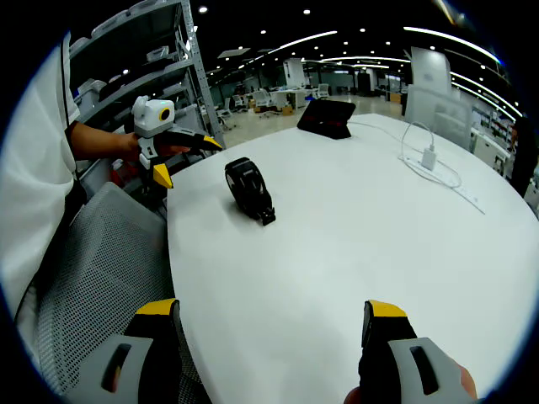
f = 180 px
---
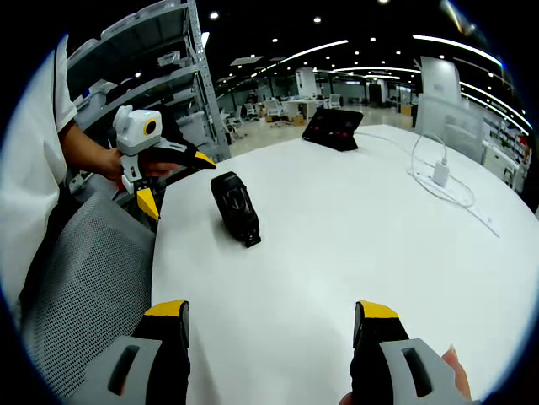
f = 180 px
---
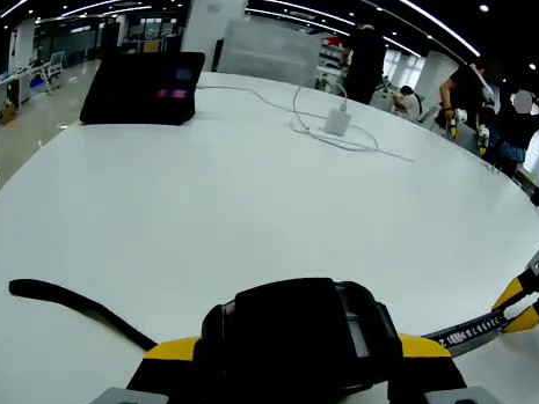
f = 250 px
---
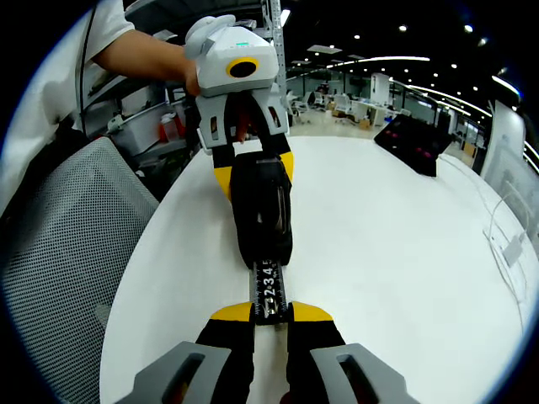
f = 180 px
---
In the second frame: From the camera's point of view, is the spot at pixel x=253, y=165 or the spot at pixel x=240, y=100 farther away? the spot at pixel x=240, y=100
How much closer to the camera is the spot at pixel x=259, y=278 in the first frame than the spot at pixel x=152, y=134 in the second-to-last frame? 14.7 cm
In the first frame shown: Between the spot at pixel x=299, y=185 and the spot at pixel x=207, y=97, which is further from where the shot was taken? the spot at pixel x=207, y=97
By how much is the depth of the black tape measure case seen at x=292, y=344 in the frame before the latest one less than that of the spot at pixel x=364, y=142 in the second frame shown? 44.0 cm
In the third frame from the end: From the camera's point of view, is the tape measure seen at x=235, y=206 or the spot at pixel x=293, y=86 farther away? the spot at pixel x=293, y=86
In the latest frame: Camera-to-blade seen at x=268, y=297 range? 11.6 cm
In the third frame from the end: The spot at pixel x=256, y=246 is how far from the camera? 24.3 cm
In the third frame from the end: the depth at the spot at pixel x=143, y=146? 21.5 cm
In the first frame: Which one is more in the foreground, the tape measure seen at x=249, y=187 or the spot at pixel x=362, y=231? the spot at pixel x=362, y=231
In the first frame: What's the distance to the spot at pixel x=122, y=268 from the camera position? 17.7 cm
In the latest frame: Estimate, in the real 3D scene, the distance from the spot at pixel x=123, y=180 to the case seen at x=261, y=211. 25.1 cm
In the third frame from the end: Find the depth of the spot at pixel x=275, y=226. 26.7 cm
